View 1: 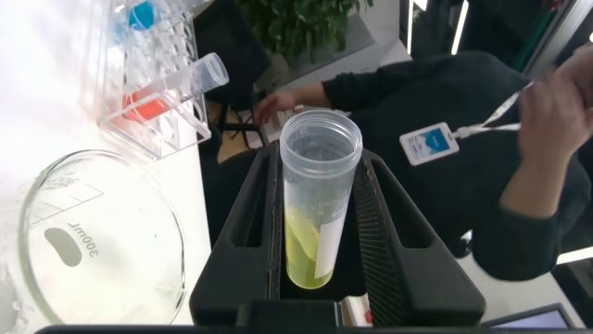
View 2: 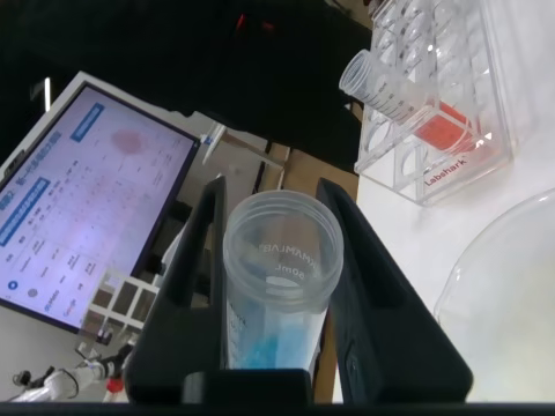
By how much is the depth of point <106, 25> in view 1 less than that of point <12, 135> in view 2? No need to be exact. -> 4167 millimeters
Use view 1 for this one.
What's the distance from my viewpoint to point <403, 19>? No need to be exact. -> 3923 millimeters
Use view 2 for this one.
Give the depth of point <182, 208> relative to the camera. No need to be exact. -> 3160 millimeters
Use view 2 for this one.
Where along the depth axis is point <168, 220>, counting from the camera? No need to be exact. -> 3089 millimeters
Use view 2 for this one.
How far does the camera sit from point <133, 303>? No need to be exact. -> 1673 millimeters
